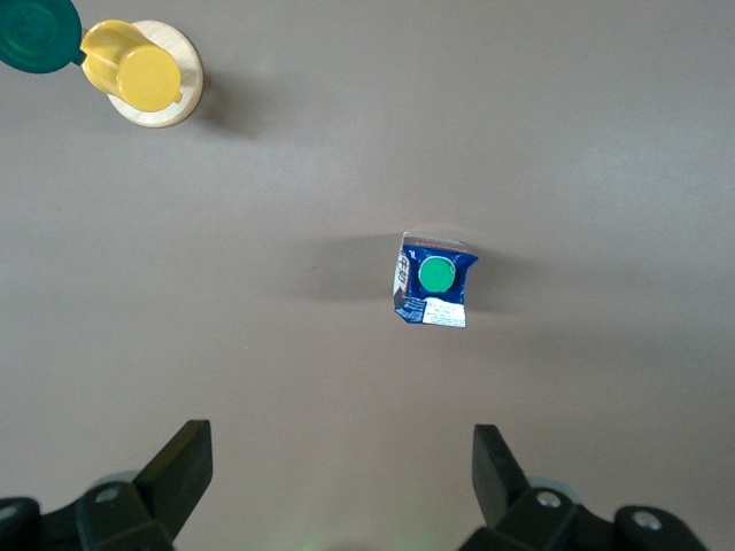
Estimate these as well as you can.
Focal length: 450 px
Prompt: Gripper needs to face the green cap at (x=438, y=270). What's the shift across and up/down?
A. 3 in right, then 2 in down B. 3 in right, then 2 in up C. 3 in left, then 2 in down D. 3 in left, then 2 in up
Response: B. 3 in right, then 2 in up

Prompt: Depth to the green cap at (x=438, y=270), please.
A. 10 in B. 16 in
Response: B. 16 in

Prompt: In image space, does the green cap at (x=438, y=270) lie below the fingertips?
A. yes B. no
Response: B. no

